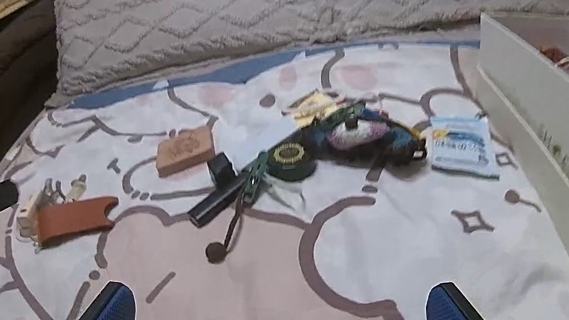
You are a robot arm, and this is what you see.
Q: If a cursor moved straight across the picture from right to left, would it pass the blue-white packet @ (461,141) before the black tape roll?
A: yes
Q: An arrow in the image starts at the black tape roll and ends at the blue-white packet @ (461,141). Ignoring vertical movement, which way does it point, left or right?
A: right
